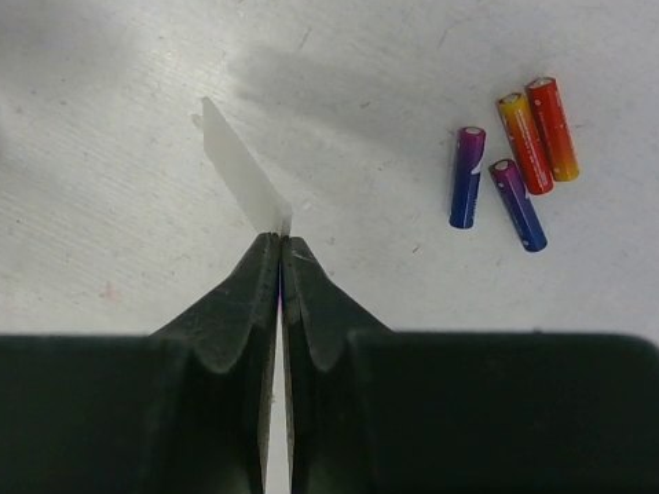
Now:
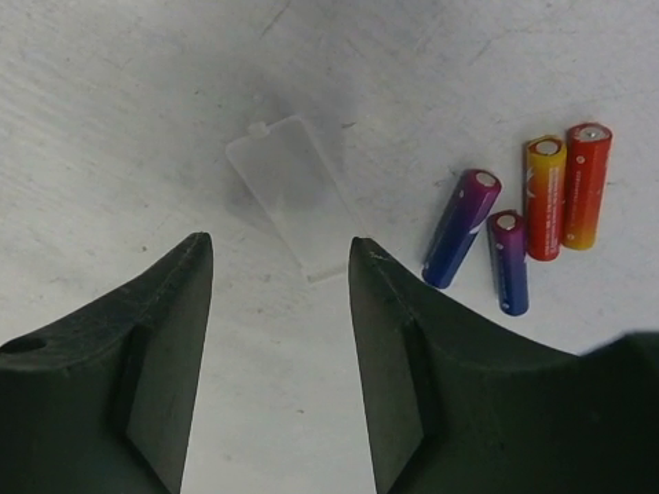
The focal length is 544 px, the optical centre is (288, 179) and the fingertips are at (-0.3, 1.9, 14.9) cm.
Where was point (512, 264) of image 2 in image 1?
[518, 202]
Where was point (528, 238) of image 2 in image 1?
[523, 176]
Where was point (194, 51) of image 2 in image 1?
[259, 68]
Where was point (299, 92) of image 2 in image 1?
[328, 86]
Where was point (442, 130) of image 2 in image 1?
[432, 99]
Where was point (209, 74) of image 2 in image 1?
[269, 83]
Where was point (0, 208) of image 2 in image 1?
[146, 199]
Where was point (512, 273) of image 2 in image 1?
[521, 209]
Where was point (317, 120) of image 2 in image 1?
[344, 104]
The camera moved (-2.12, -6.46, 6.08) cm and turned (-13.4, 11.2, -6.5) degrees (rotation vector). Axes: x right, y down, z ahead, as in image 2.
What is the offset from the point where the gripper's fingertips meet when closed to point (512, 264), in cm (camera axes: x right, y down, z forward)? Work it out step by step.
In image 1: (518, 202)
Lens distortion: small
Corrected for the turn = (518, 202) rotated by (13.4, -11.2, 6.5) degrees = (406, 95)
Shift in y = 95 - 264 = -169 px
Pixels from centre = 95 - 179 = -84 px
Depth = (focal length * move down - pixels from centre * move ahead) / shift = (544 * (-6.46) - (-84) * 6.08) / (-169) = (-3514.24 - (-510.72)) / (-169) = -3003.52 / (-169) = 17.8 cm
Right of the camera = (x - centre x) * depth / focal length = (512 - 288) * 17.8 / 544 = 7.3 cm
Down from the camera = (y - centre y) * depth / focal length = (264 - 179) * 17.8 / 544 = 2.8 cm
Offset = (right, down, depth) - fingertips = (7.3, 2.8, 17.8) - (-0.3, 1.9, 14.9) = (7.6, 0.9, 2.9) cm
Is that point where the fingertips would close? no
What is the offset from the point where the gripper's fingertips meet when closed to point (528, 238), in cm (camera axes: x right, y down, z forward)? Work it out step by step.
In image 1: (523, 176)
Lens distortion: small
Corrected for the turn = (523, 176) rotated by (13.4, -11.2, 6.5) degrees = (415, 70)
Shift in y = 70 - 238 = -168 px
Pixels from centre = 70 - 179 = -109 px
Depth = (focal length * move down - pixels from centre * move ahead) / shift = (544 * (-6.46) - (-109) * 6.08) / (-168) = (-3514.24 - (-662.72)) / (-168) = -2851.52 / (-168) = 17.0 cm
Right of the camera = (x - centre x) * depth / focal length = (528 - 288) * 17.0 / 544 = 7.5 cm
Down from the camera = (y - centre y) * depth / focal length = (238 - 179) * 17.0 / 544 = 1.8 cm
Offset = (right, down, depth) - fingertips = (7.5, 1.8, 17.0) - (-0.3, 1.9, 14.9) = (7.8, -0.1, 2.1) cm
Is that point where the fingertips would close? no
